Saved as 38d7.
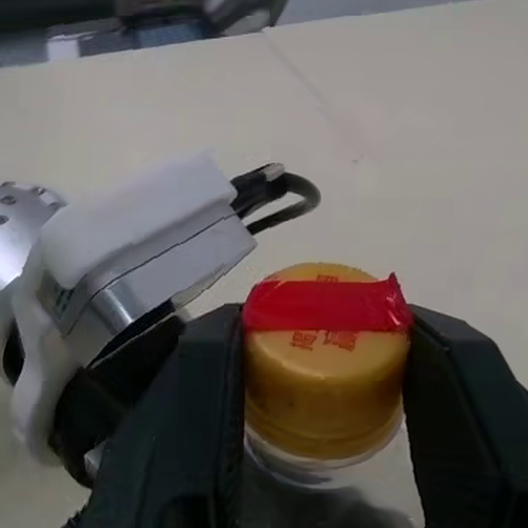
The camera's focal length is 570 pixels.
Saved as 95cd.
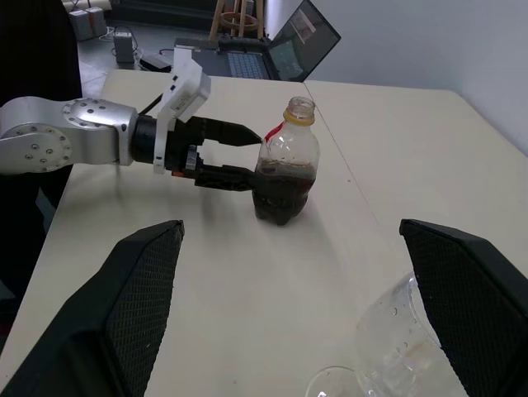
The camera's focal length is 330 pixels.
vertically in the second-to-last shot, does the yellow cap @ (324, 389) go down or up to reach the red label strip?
up
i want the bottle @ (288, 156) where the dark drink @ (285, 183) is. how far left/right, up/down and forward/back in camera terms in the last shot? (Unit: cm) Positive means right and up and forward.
(-0.3, -2.7, +1.5)
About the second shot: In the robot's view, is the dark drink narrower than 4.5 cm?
No
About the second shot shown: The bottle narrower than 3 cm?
No
